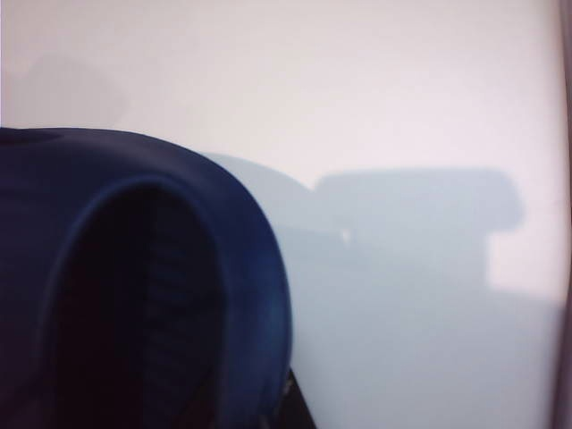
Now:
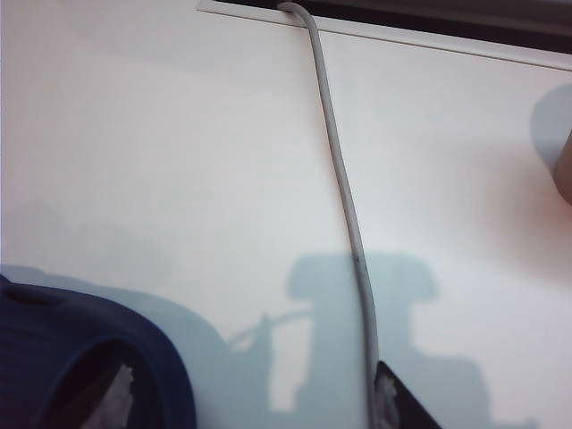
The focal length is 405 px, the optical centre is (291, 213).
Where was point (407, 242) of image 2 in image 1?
out of view
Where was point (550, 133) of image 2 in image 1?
out of view
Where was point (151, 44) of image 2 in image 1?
out of view
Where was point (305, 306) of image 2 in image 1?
[479, 229]
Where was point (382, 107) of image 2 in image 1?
out of view
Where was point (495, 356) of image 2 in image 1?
out of view
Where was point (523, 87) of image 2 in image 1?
out of view
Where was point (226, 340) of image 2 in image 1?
[346, 252]
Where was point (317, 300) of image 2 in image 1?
[503, 225]
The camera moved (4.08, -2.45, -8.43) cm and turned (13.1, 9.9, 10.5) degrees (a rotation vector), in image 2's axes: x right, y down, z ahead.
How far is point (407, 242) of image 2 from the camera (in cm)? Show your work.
Match in image 1: out of view, so can't triangulate
Depth by eye ~ 25.3 cm
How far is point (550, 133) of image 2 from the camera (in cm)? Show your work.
Match in image 1: out of view, so can't triangulate
Depth by eye ~ 26.2 cm
